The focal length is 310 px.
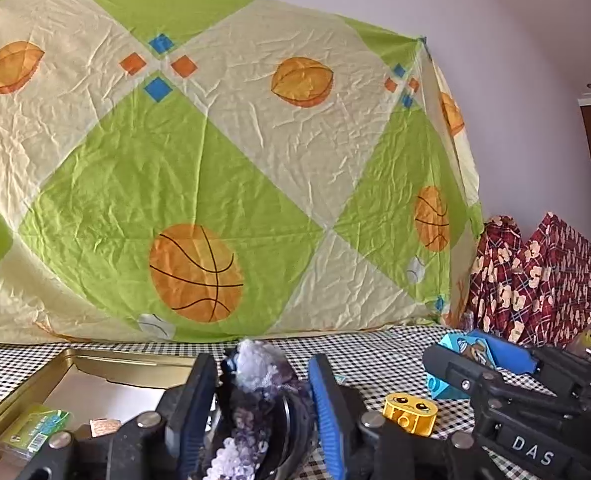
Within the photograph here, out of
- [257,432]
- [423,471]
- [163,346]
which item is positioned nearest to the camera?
[423,471]

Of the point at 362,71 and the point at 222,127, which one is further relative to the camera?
the point at 362,71

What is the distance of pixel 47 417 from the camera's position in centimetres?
16.3

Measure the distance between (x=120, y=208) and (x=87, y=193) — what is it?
0.201ft

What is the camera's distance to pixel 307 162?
0.55m

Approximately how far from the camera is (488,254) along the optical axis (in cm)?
79.6

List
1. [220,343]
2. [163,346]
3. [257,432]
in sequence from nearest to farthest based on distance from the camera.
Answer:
[257,432]
[163,346]
[220,343]

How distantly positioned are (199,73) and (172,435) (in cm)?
54.3

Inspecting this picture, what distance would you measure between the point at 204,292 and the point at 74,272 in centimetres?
21.8

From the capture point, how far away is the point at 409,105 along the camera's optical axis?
26.64 inches

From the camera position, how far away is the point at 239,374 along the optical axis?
10.3 centimetres

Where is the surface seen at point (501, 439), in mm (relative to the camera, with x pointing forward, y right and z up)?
(84, 89, -76)

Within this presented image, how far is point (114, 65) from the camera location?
1.279 ft

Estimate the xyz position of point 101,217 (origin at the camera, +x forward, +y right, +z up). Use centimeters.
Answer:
(39.5, -29.1, 4.4)

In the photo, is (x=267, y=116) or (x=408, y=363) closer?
(x=408, y=363)

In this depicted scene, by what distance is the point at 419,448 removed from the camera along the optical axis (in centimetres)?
6.4

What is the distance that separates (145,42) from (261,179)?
1.106 feet

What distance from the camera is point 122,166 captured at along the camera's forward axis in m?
0.41

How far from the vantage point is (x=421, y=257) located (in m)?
0.68

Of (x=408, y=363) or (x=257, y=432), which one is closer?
(x=257, y=432)

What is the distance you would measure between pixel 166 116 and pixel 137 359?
0.37m

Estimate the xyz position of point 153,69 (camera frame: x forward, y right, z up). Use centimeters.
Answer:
(42.2, -22.7, 30.3)

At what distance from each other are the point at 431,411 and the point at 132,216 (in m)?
0.47
